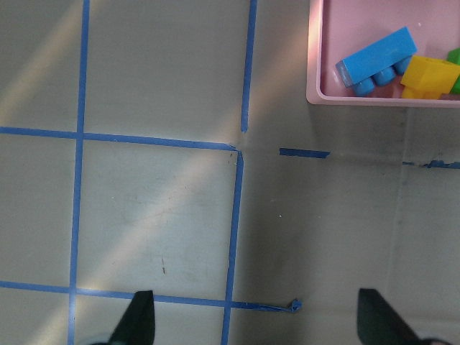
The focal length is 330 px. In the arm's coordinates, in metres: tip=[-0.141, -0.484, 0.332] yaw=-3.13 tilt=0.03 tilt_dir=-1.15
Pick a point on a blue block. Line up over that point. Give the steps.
Blue block: pixel (372, 62)
Going straight down, the gripper lands at: (243, 194)
Offset right in the image ≈ 0.175 m
Offset up in the image ≈ 0.184 m
Image right, in the arm's axes = (cos(yaw), sin(yaw)) = (cos(-3.13), sin(-3.13)) = (-1.000, -0.012)
Image up, in the arm's axes = (-sin(yaw), cos(yaw)) = (0.012, -1.000)
Move = offset right × image right + offset up × image up = 0.175 × (-1.000, -0.012) + 0.184 × (0.012, -1.000) = (-0.173, -0.186) m
Target = tip + move = (-0.141, -0.484) + (-0.173, -0.186) = (-0.314, -0.670) m
Length of the move = √((-0.173)² + (-0.186)²) = 0.254 m
Lined up before the move (within 0.02 m)? 0.254 ≥ 0.02, so no
